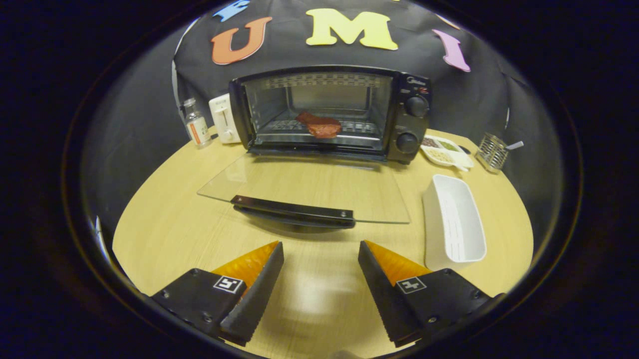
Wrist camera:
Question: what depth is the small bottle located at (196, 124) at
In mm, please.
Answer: 342 mm

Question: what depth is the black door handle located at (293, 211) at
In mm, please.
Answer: 158 mm

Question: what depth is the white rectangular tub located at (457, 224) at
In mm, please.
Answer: 169 mm

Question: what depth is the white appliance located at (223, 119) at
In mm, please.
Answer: 329 mm

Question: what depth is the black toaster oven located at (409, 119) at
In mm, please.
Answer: 217 mm

